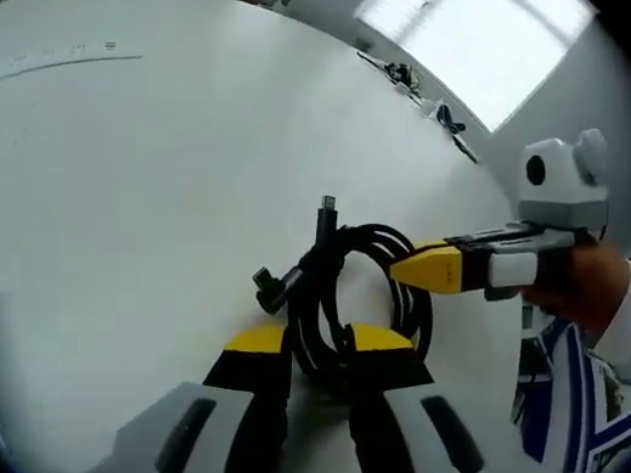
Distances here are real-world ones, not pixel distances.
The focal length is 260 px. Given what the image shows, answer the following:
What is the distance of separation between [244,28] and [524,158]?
523 millimetres

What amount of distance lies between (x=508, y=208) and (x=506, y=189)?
958 millimetres

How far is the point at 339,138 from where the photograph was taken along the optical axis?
28.5 cm

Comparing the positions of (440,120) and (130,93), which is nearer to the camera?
(130,93)

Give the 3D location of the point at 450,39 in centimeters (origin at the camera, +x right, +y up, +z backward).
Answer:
(111.7, 158.1, -141.4)

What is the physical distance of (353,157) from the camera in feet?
0.903

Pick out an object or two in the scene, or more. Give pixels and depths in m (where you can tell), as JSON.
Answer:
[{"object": "coiled black cable", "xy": [342, 288]}, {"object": "white table", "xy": [141, 165], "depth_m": 0.126}]

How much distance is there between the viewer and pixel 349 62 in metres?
0.664

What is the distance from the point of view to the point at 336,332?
129mm

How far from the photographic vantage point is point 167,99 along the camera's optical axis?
0.165 meters

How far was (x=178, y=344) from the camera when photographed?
94mm

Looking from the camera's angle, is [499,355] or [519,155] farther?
[519,155]

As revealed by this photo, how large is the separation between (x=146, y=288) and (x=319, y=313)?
0.087m

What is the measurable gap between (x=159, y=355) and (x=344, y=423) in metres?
0.099

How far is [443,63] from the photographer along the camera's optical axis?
1554 millimetres

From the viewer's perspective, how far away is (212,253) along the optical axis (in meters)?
0.129

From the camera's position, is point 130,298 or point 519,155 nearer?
point 130,298

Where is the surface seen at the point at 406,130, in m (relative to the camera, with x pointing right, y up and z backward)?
(0.200, 0.228, -0.500)
